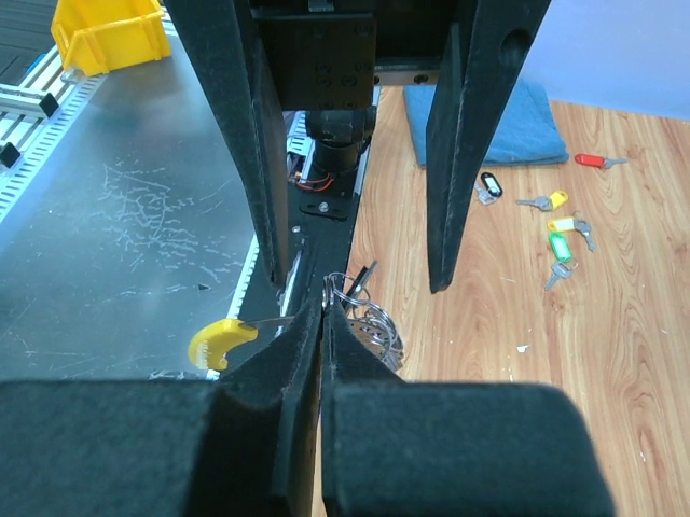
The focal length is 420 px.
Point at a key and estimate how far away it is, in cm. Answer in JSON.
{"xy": [583, 226], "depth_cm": 60.1}
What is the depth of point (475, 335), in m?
0.512
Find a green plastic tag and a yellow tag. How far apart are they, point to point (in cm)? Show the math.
Green plastic tag: at (562, 250), depth ~ 57.6 cm
Yellow tag: at (559, 196), depth ~ 62.7 cm
Difference in the image plane ~ 8.5 cm
Depth difference = 62.7 - 57.6 = 5.1 cm
Distance = sqrt(difference in the image plane**2 + depth difference**2) = sqrt(8.5**2 + 5.1**2) = 9.9 cm
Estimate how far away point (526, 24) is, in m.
0.108
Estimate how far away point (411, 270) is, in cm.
55.4
